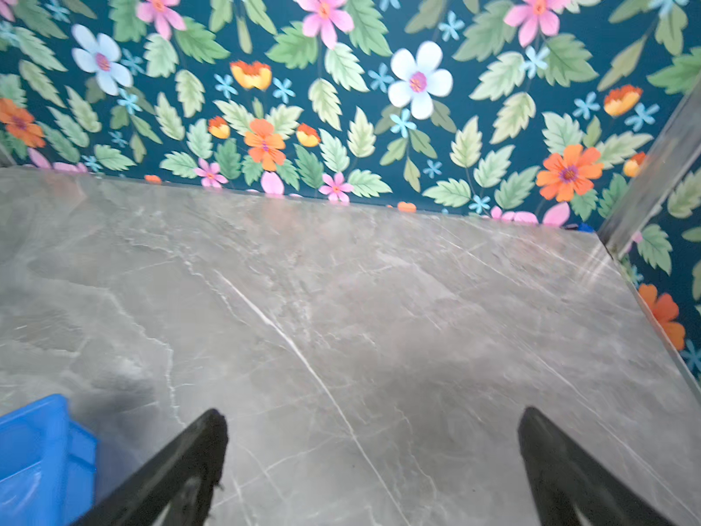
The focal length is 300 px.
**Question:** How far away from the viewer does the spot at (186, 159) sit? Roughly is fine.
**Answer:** Roughly 55 centimetres from the viewpoint.

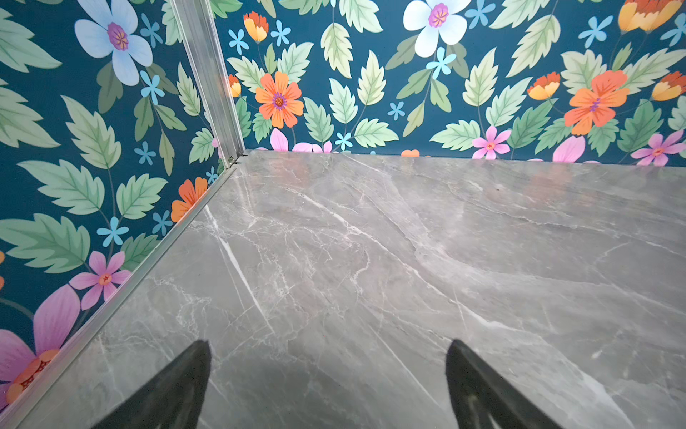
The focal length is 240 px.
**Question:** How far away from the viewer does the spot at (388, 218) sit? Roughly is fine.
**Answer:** Roughly 30 centimetres from the viewpoint.

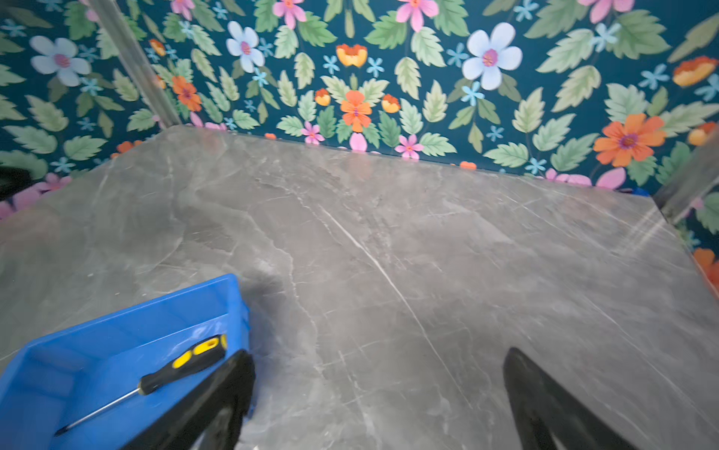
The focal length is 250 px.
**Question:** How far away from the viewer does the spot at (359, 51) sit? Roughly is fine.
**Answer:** Roughly 47 centimetres from the viewpoint.

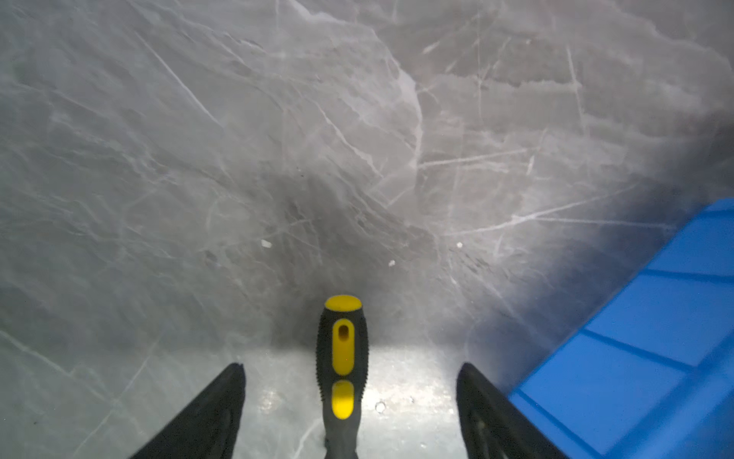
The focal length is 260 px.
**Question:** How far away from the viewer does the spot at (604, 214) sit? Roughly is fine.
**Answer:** Roughly 14 centimetres from the viewpoint.

